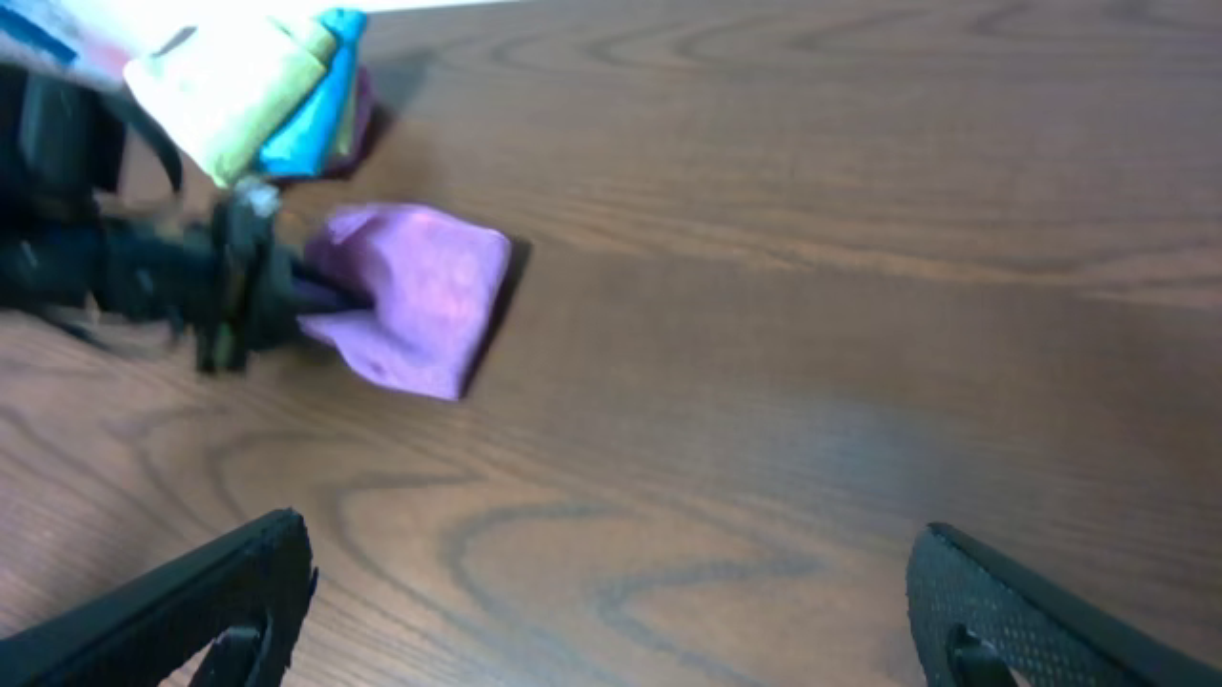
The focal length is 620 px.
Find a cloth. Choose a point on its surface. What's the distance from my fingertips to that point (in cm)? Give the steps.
Where the fingertips would meet: at (603, 568), depth ≈ 9.5 cm
Cloth: at (405, 254), depth ≈ 43.9 cm
Ahead = object depth − fingertip depth = 43.9 − 9.5 = 34.4 cm
Right of the fingertips ≈ -14.1 cm
Down from the fingertips ≈ -9.6 cm
Total distance = √(ahead² + right² + down²) = √(34.4² + (-14.1)² + (-9.6)²) = 38.4 cm
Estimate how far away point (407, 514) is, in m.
0.372
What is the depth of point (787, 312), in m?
0.383
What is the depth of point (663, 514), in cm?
33.4
